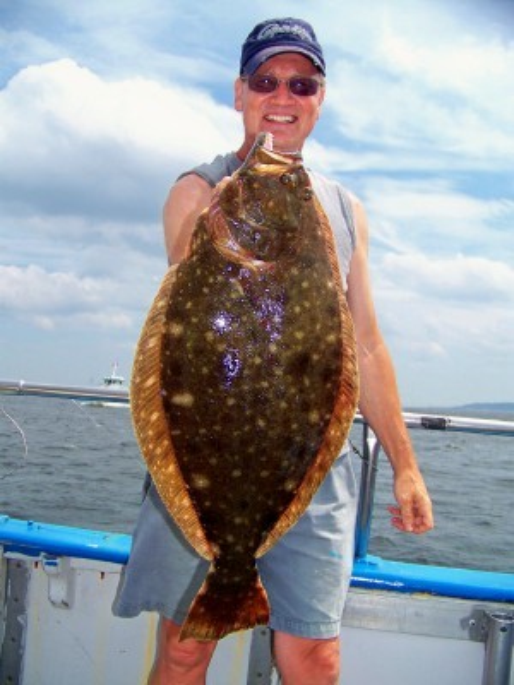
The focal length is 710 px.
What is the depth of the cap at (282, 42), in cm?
142.5
